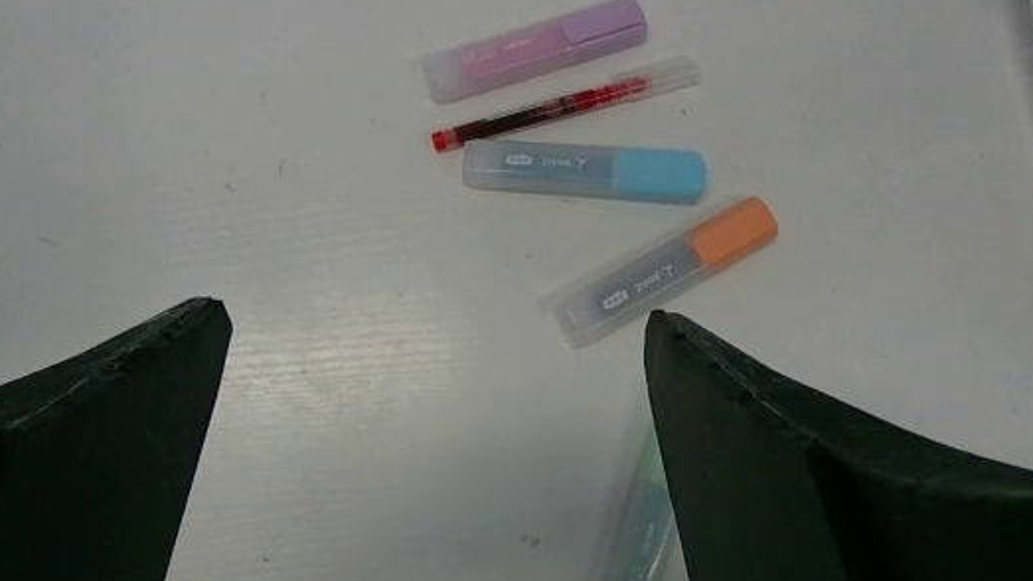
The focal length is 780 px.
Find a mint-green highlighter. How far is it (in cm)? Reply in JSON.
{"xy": [636, 534], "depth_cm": 34.7}
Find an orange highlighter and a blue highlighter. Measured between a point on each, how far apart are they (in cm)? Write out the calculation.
Orange highlighter: pixel (660, 269), depth ~ 36.6 cm
Blue highlighter: pixel (583, 168), depth ~ 37.1 cm
Offset in the image plane ~ 6.0 cm
Depth offset = 37.1 - 36.6 = 0.5 cm
Total distance = sqrt(offset in the image plane**2 + depth offset**2) = sqrt(6.0**2 + 0.5**2) = 6.0 cm
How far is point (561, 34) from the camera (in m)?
0.391
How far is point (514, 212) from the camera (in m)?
0.381
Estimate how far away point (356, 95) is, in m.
0.391
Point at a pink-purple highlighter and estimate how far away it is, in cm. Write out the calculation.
Location: (536, 50)
Edge pixels: (427, 82), (645, 17)
Span in pixels = sqrt((645 - 427)**2 + (82 - 17)**2) = 227 px
True span ~ 11.5 cm
Distance = focal length * true span / span in pixels = 780 * 11.5 / 227 = 39.5 cm
